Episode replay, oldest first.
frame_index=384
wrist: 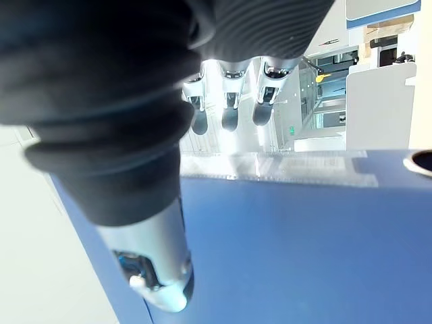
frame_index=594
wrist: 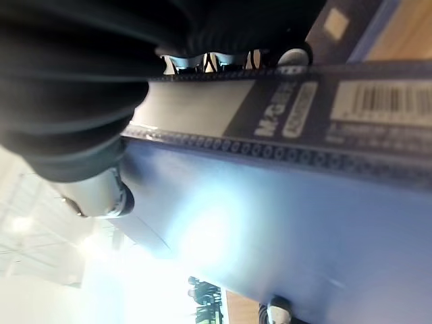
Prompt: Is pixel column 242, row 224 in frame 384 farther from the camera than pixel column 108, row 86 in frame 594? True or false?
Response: True

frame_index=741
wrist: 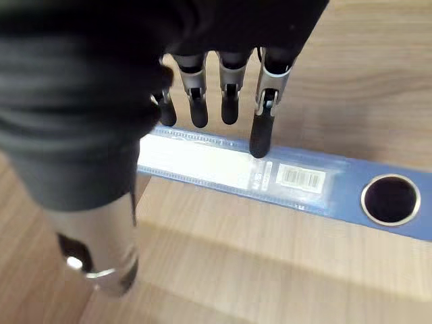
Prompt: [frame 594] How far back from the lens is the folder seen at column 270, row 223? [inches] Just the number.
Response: 3.9

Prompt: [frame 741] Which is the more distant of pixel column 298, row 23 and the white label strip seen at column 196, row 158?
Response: white label strip seen at column 196, row 158

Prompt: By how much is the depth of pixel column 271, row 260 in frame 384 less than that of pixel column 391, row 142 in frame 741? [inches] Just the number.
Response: 2.9

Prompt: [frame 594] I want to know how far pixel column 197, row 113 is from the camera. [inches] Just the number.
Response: 3.5

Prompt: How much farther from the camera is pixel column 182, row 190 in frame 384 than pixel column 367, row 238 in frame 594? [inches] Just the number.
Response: 2.1

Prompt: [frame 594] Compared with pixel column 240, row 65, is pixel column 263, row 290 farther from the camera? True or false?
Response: True

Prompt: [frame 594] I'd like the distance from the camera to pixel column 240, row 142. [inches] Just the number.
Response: 3.5

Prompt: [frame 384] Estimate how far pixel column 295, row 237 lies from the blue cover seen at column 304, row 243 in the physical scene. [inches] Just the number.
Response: 0.2

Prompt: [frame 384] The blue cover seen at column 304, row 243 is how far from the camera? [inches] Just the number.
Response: 4.8

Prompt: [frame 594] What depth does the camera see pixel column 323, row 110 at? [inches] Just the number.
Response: 3.0

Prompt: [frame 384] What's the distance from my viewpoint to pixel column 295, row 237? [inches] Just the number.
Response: 4.8

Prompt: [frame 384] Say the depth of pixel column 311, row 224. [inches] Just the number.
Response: 4.5

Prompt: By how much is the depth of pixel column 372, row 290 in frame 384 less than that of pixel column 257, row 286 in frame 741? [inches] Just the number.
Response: 6.3

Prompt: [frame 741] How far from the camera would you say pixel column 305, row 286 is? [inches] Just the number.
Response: 10.3

